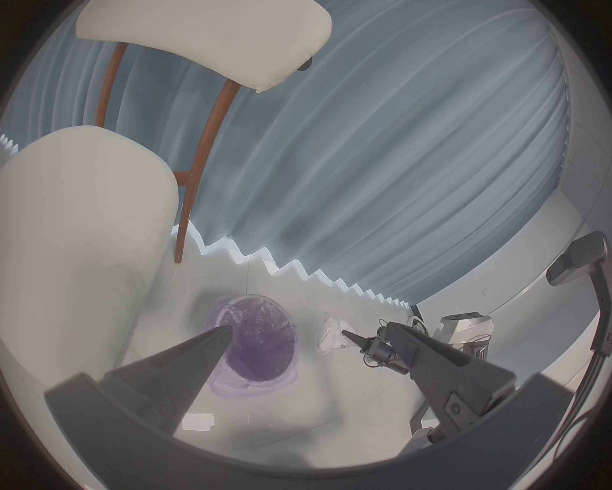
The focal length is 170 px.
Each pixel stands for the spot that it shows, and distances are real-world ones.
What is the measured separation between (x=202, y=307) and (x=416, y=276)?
4.949ft

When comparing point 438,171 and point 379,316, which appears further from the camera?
point 379,316

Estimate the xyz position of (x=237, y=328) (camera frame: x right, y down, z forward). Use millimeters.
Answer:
(-182, 224, 398)

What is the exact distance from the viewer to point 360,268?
1.081 meters

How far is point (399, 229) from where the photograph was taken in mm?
837

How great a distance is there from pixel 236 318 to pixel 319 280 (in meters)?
0.743

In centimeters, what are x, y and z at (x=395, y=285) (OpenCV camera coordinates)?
(78.8, 35.6, 132.8)

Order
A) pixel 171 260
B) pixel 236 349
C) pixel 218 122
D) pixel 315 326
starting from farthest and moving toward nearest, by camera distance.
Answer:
pixel 315 326, pixel 171 260, pixel 236 349, pixel 218 122

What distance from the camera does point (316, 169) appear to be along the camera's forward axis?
0.517 meters

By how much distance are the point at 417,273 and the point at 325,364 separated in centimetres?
103.1

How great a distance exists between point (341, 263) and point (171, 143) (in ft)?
3.339

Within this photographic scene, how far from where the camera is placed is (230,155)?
1.595 feet

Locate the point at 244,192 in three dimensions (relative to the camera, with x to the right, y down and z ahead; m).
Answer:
(-0.226, -0.196, 0.576)

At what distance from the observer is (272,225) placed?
2.282ft

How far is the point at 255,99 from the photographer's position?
1.250 ft

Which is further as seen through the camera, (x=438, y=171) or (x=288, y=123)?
(x=438, y=171)

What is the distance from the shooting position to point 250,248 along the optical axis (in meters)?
0.785

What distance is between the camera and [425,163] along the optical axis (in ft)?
1.805

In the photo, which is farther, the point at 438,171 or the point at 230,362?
the point at 438,171

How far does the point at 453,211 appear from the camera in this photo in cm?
74.8

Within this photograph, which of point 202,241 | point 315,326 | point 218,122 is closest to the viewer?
point 218,122

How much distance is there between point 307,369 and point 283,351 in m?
0.358

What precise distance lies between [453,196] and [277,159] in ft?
2.922
